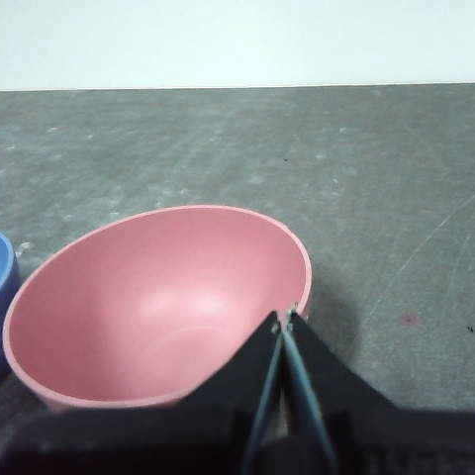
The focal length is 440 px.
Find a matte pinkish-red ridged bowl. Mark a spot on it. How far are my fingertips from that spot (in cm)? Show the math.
Where the fingertips would meet: at (286, 343), depth ~ 12.3 cm
Matte pinkish-red ridged bowl: at (146, 304), depth ~ 29.0 cm
Forward = object depth - fingertip depth = 29.0 - 12.3 = 16.7 cm
Right of the fingertips ~ -8.9 cm
Down from the fingertips ~ 1.5 cm
Distance = sqrt(forward**2 + right**2 + down**2) = sqrt(16.7**2 + (-8.9)**2 + 1.5**2) = 19.0 cm
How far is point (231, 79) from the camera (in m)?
0.767
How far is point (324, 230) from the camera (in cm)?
38.5
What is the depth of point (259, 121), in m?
0.621
